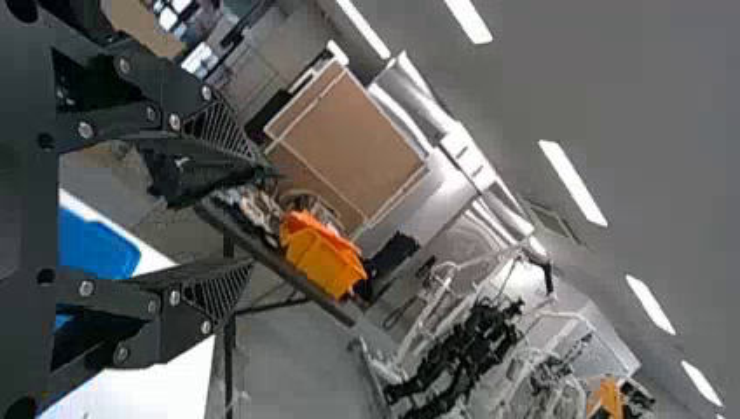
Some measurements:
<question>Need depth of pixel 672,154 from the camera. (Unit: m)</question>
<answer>2.64 meters.</answer>
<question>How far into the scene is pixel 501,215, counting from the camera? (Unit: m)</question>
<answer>5.23 meters.</answer>
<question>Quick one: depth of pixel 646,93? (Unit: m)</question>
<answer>2.41 meters.</answer>
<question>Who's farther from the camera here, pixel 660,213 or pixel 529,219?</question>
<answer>Pixel 529,219.</answer>
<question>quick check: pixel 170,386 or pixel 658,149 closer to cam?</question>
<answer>Pixel 170,386.</answer>
